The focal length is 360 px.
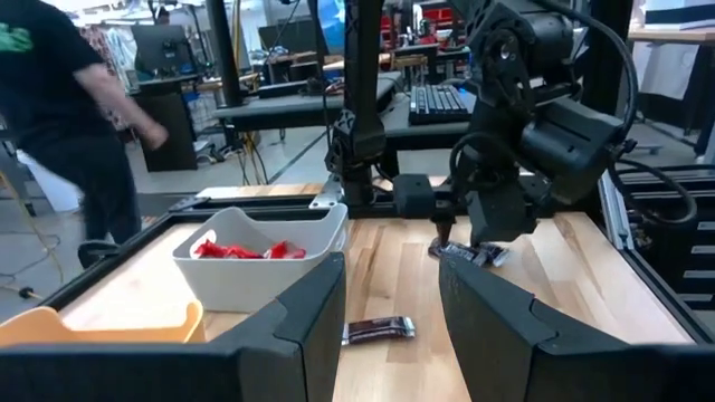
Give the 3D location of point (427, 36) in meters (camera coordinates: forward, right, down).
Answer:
(4.098, 0.758, -1.909)

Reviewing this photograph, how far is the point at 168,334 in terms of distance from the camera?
13.70 inches

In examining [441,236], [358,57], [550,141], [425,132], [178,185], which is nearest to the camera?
[550,141]

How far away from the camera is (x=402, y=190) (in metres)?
0.402

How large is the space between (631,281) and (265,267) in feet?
1.349

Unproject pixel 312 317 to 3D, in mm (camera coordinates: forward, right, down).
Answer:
(66, -9, 21)

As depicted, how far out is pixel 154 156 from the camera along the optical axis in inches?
154.85

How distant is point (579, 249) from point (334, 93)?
709mm

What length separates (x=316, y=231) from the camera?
50.8 cm

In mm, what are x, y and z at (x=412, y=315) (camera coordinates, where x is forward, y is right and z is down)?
(399, 57, 123)

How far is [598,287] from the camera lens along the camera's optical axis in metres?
0.405

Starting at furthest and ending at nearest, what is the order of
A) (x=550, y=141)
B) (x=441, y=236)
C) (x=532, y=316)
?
(x=441, y=236)
(x=550, y=141)
(x=532, y=316)

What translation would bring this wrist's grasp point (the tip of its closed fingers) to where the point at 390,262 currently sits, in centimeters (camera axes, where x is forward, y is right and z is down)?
(38.7, 3.1, 6.2)

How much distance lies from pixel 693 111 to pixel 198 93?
4.843 metres

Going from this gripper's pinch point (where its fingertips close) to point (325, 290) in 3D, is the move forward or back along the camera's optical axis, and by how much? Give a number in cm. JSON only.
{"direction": "back", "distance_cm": 3.1}

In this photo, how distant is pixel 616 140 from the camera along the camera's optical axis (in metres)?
0.286

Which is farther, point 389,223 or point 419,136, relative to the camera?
point 419,136

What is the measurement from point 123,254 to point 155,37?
157.10 inches

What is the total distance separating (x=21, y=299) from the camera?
202.9cm

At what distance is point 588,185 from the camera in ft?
1.000

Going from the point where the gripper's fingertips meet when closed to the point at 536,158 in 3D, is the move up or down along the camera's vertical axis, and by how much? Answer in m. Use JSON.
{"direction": "up", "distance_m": 0.060}

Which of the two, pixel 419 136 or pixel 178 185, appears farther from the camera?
pixel 178 185

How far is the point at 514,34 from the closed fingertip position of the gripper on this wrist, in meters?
0.271

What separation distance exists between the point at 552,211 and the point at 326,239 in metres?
0.357

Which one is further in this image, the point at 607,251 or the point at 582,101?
the point at 582,101

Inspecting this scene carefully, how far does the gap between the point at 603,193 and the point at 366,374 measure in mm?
418

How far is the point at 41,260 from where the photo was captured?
244.0 centimetres
